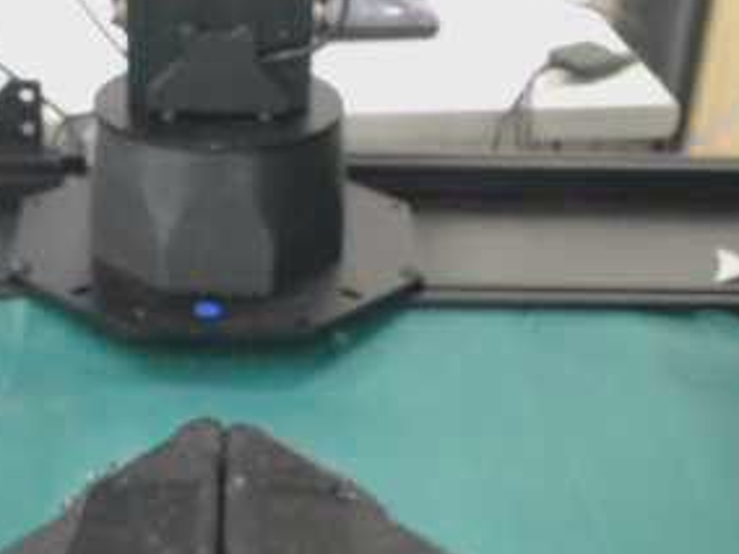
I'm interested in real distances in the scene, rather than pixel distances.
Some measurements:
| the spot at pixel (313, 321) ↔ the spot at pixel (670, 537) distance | 19.8 centimeters |
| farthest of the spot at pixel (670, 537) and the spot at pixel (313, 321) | the spot at pixel (313, 321) |
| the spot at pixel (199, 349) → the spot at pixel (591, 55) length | 51.8 centimeters |
